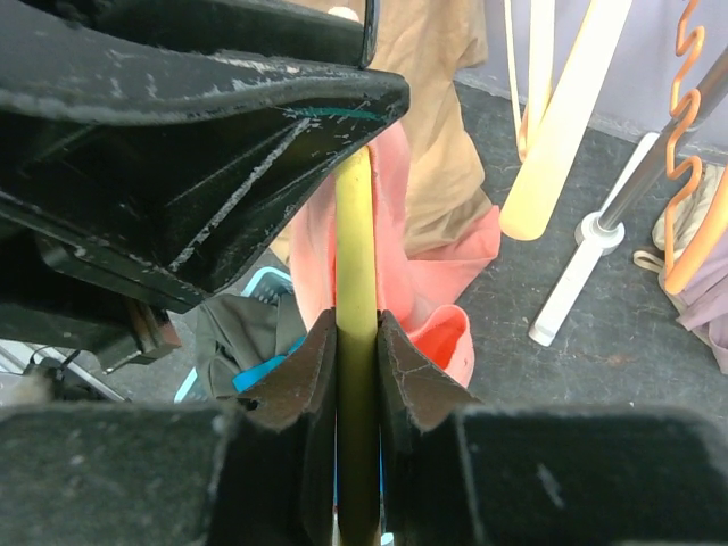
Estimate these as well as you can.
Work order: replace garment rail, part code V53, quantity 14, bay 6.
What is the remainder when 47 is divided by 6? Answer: The remainder is 5.
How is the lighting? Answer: Bright and fairly even.
In this picture, how far from the camera is the rack post located at 580,267 (mm)? Just the number. Answer: 595
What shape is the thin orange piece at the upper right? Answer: It is wavy, with a series of rounded bends.
what is distance of pixel 356,63 to the camera
Answer in mm. Just the number. Answer: 136
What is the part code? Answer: The part code is V53.
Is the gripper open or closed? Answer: The gripper looks closed, with its dark fingertips around a yellow-green strip.
ok so pixel 438,58 and pixel 280,102, which one is further away from the camera in this shot Answer: pixel 438,58
